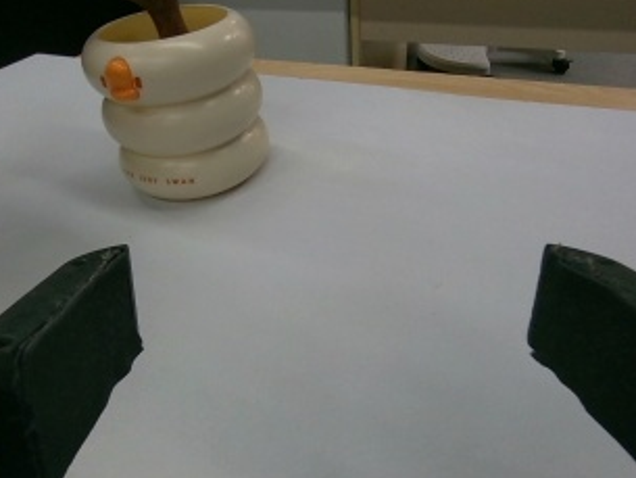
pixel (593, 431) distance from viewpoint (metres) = 0.164
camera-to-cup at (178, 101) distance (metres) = 0.246
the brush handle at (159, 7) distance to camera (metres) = 0.254
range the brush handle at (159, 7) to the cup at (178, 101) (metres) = 0.059
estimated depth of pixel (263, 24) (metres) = 1.526
